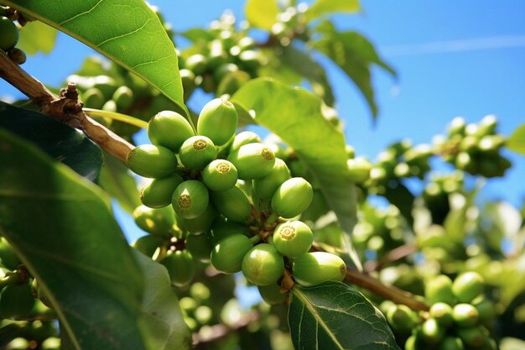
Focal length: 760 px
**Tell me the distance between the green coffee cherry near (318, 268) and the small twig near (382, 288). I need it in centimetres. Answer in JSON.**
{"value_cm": 4.6}

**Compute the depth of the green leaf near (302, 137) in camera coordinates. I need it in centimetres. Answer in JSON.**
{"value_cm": 25.4}

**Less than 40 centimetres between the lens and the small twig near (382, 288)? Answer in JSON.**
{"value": true}

